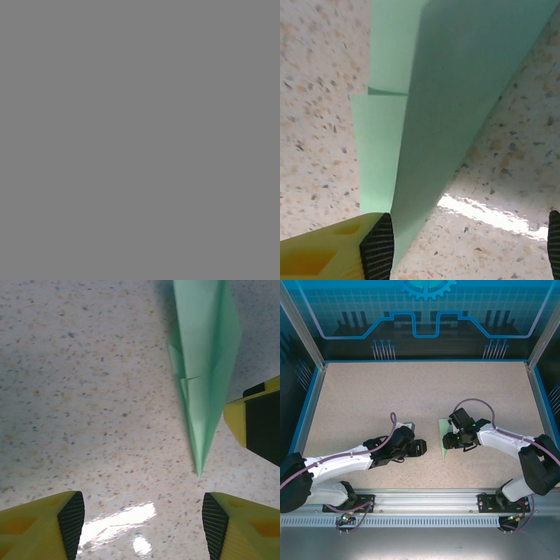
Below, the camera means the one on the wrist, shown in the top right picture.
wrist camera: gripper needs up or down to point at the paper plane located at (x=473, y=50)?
up

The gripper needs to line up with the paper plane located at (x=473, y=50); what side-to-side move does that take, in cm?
0.1 right

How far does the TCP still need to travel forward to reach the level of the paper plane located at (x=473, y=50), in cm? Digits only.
4.5

